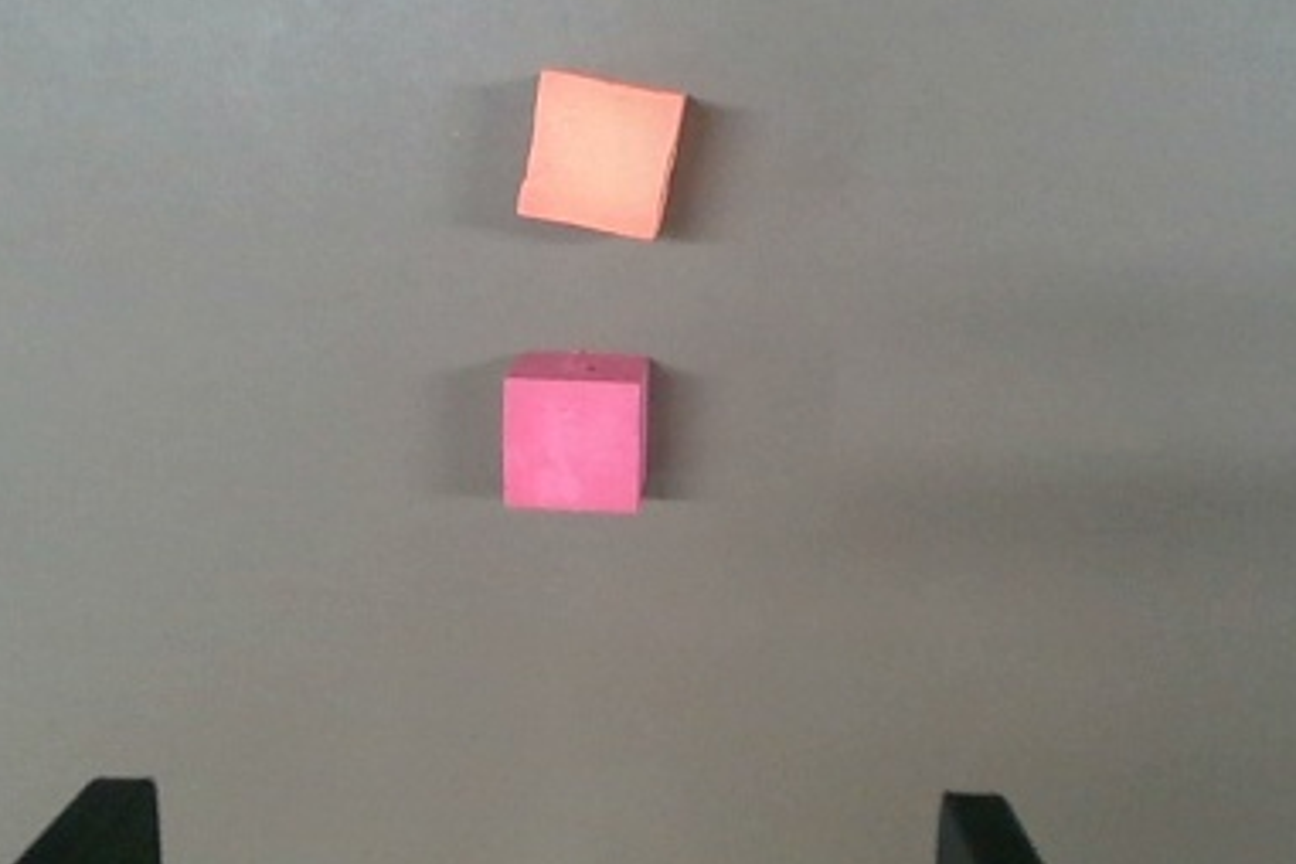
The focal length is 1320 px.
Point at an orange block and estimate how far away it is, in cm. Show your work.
Position in the image: (603, 134)
Opposite edges: (587, 225), (614, 81)
Size in pixels = sqrt((614 - 587)^2 + (225 - 81)^2) = 147 px
Physical size ≈ 6.1 cm
Distance from the camera = focal length * physical size / size in pixels = 1320 * 6.1 / 147 = 54.8 cm
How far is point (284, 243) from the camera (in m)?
0.626
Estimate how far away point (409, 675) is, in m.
0.666
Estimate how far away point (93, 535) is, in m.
0.662
